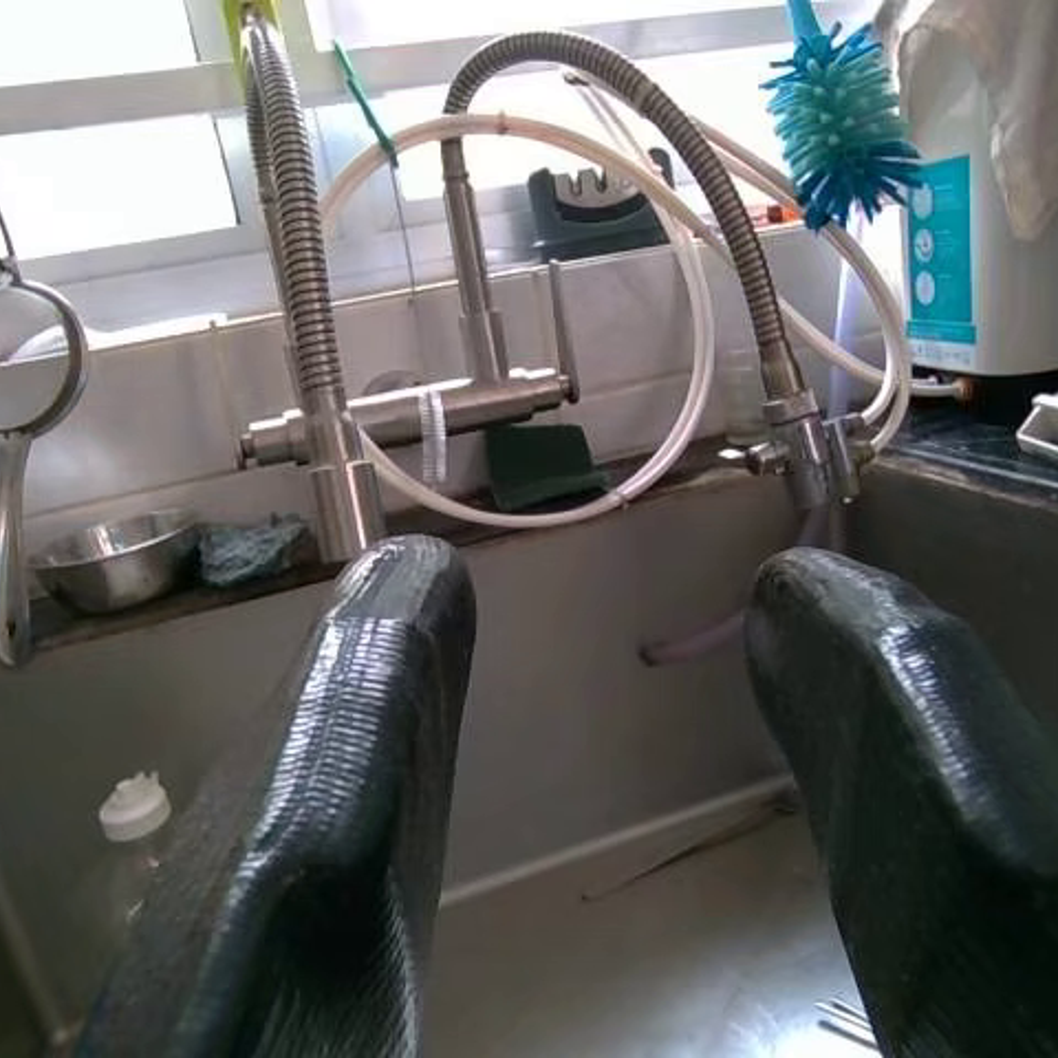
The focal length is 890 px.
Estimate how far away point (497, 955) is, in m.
0.517
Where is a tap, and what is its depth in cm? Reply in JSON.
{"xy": [305, 333], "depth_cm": 30.0}
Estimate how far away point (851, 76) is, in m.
0.407
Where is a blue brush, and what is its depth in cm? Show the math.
Position in the image: (838, 122)
Edges: (775, 129), (892, 90)
Size in the image = sqrt((892 - 775)^2 + (129 - 90)^2) = 123 px
True size: about 5.4 cm
Distance from the camera = focal length * true size / size in the image = 890 * 5.4 / 123 = 39.1 cm
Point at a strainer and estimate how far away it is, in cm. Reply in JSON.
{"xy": [3, 375], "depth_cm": 45.5}
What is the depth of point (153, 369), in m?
0.494
